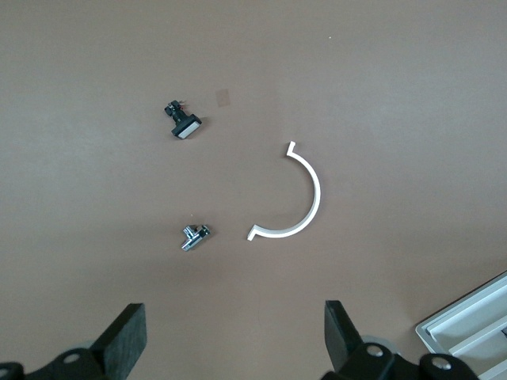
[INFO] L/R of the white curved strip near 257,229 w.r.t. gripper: right
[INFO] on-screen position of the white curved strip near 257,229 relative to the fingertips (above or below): above
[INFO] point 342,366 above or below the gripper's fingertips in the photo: below
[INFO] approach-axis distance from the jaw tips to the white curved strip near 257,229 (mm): 401
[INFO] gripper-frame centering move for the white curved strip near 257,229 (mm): right 13, down 40
